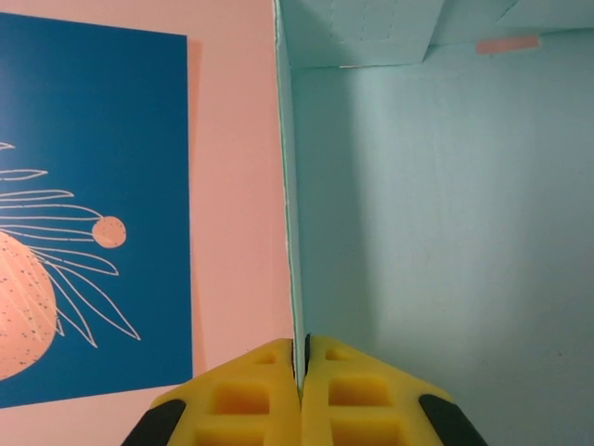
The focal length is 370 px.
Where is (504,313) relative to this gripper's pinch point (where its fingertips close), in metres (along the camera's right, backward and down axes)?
(0.067, -0.027, -0.005)

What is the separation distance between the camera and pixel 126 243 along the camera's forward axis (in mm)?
419

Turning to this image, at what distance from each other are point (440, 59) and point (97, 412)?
1.622 ft

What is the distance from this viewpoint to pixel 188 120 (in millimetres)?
430

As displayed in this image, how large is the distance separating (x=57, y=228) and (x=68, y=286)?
6.7cm

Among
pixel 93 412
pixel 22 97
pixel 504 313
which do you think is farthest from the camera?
pixel 93 412

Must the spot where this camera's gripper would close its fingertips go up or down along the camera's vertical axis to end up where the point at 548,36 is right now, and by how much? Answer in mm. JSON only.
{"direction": "up", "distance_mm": 96}

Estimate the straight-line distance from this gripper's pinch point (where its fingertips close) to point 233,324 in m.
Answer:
0.384

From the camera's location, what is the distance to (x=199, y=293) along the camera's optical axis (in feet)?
1.457

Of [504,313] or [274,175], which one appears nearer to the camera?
[504,313]

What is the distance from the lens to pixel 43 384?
40.4cm

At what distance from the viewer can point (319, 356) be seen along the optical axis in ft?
0.269

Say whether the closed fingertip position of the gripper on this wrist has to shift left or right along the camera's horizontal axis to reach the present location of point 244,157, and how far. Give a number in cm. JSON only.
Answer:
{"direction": "left", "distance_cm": 6.7}

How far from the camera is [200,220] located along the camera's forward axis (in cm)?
44.0

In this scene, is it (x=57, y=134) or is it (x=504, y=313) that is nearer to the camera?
(x=504, y=313)

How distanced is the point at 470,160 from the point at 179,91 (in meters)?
0.384

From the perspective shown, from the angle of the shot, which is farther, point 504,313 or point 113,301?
point 113,301

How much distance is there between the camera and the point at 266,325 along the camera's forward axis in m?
0.467

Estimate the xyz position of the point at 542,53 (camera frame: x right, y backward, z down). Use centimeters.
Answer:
(8.1, -12.0, -5.6)

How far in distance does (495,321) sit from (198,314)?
383 mm

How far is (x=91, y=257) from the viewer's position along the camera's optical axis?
16.15 inches

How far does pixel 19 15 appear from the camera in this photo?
37.9 centimetres

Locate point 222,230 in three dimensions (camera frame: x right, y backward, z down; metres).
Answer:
(-0.092, -0.447, 0.010)

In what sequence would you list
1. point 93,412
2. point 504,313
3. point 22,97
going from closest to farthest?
point 504,313 → point 22,97 → point 93,412

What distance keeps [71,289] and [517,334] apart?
43.7 centimetres

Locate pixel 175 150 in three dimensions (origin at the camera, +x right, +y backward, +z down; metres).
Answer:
(-0.143, -0.428, -0.084)

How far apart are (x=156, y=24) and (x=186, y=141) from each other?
0.135 metres
